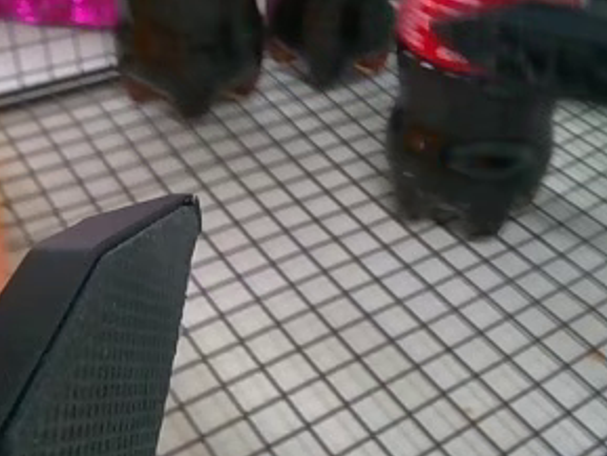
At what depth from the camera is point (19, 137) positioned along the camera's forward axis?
33.5cm

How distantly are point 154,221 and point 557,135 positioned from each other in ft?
0.919

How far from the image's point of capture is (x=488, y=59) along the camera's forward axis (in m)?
0.235

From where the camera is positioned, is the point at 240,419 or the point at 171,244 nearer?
the point at 171,244

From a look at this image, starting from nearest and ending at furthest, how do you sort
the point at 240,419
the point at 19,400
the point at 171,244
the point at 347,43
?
the point at 19,400
the point at 171,244
the point at 240,419
the point at 347,43

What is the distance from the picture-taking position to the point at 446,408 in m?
0.236

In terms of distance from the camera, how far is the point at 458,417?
234 millimetres

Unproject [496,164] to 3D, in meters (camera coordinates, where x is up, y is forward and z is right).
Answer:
(0.020, 0.265, 0.063)

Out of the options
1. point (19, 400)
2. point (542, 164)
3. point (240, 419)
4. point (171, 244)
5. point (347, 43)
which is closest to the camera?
point (19, 400)

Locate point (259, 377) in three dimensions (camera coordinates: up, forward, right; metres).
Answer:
(-0.042, 0.245, -0.012)

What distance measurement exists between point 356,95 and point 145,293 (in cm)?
28.5

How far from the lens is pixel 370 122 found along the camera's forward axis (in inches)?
13.67

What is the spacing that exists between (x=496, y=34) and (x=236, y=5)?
12.4 cm

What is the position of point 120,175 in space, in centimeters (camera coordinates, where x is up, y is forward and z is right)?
(2.0, 31.6, -6.7)

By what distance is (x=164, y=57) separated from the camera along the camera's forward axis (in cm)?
32.0

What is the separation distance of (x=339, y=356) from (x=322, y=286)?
0.029 m

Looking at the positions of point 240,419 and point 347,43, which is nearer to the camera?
point 240,419

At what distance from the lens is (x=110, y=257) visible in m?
0.081

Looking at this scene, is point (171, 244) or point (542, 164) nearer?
point (171, 244)

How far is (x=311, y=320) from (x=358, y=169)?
8.2cm

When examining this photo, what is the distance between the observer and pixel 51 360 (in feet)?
0.229

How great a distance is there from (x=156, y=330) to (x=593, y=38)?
0.165 m

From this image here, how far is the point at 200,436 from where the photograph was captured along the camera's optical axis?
23.0 centimetres
